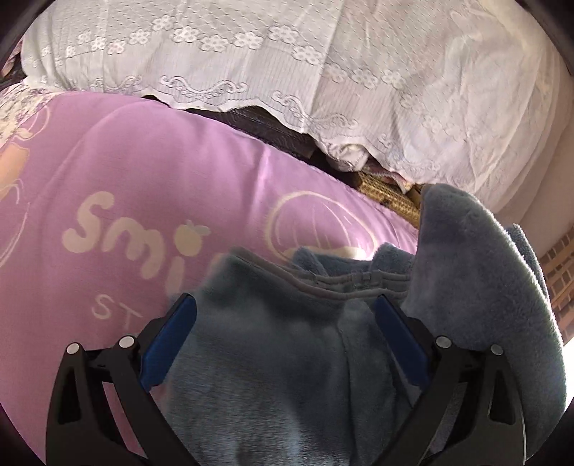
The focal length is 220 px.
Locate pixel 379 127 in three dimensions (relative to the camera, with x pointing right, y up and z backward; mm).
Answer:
(188, 214, -371)

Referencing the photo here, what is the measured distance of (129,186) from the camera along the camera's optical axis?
0.19 m

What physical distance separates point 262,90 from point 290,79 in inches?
2.20

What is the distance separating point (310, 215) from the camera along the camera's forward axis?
0.943 ft

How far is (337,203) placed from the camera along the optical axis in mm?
321

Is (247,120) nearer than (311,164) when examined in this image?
Yes

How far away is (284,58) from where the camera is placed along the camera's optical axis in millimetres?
300

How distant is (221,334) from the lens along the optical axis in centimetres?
14.6

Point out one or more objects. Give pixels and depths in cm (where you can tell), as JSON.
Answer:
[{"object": "purple quilt", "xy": [143, 179], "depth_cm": 20.1}, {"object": "blue fleece garment", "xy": [287, 358]}]

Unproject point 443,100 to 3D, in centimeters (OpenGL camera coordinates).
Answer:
(32.0, 27.3, -29.4)

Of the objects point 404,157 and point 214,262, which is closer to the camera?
point 214,262

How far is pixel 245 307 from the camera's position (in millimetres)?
167

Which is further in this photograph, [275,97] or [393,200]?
[393,200]

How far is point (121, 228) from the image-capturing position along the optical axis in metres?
0.16

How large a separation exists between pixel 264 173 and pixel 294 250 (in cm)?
12.0

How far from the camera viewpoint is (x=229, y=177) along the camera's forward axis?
0.881 feet

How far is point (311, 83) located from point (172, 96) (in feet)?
0.90

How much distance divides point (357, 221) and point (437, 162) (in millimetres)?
280
